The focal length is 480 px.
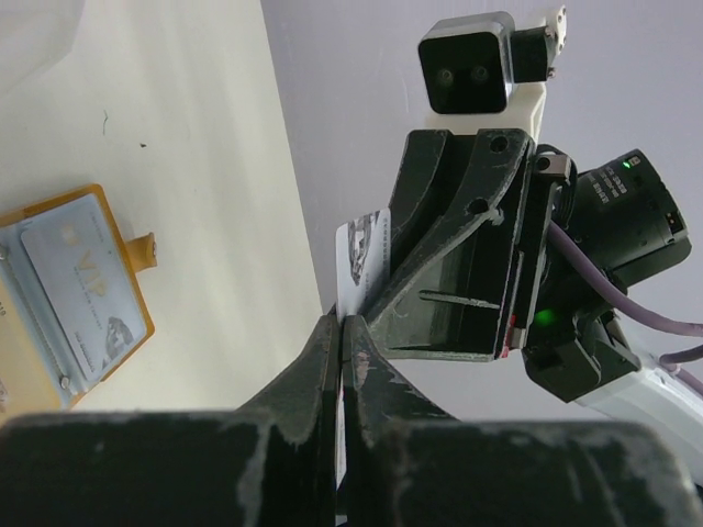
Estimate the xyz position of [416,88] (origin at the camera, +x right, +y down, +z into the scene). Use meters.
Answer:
(0.092, -0.246, 0.667)

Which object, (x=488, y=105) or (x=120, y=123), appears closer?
(x=488, y=105)

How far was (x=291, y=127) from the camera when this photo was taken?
2.353 feet

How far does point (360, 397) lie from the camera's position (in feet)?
0.27

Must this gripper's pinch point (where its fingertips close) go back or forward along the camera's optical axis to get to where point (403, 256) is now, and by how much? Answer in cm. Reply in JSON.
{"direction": "forward", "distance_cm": 3.6}

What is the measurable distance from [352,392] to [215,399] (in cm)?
33.4

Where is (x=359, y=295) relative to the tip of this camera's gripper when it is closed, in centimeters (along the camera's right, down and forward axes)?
(0.6, -0.9, 0.1)

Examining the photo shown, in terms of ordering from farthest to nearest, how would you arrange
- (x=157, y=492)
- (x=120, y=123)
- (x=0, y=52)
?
(x=120, y=123) > (x=0, y=52) > (x=157, y=492)

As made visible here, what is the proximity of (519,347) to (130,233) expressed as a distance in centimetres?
25.1

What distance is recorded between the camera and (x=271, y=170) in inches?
23.06

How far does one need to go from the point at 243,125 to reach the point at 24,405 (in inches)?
14.76

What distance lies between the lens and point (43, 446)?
0.104ft

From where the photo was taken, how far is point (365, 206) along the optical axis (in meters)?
0.73

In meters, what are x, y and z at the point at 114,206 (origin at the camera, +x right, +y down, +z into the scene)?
(-0.152, -0.036, 0.302)

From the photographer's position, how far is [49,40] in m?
0.24

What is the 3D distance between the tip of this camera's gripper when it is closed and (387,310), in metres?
0.02

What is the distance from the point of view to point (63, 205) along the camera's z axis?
0.25m

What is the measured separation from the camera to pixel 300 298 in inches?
24.50

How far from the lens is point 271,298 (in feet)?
1.75

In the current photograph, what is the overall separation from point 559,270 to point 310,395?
0.812 feet

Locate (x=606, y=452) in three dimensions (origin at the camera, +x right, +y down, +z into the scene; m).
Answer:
(0.017, 0.013, 0.032)

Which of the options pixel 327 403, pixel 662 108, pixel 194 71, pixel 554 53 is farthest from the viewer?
pixel 662 108

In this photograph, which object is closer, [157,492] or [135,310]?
[157,492]

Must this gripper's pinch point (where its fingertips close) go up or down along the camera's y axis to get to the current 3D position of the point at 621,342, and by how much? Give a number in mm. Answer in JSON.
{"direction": "down", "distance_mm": 34}

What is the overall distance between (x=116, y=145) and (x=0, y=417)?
182 mm

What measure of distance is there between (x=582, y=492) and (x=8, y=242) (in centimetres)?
25.8

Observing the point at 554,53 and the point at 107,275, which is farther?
the point at 107,275
